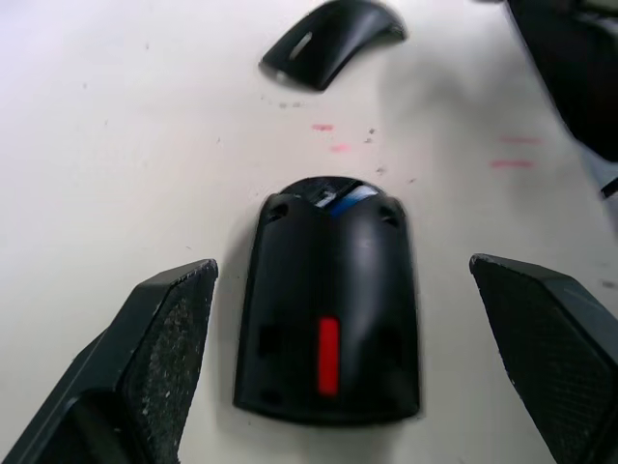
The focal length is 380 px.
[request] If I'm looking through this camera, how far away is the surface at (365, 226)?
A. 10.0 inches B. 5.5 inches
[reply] B.
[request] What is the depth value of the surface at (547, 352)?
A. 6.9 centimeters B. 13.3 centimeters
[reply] A.
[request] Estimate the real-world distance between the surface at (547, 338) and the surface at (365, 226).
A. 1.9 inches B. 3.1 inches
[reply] B.
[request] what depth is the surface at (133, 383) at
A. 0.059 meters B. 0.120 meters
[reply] A.
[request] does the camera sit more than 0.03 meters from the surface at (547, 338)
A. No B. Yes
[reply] B.
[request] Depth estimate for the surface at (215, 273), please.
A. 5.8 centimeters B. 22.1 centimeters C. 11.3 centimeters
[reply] C.
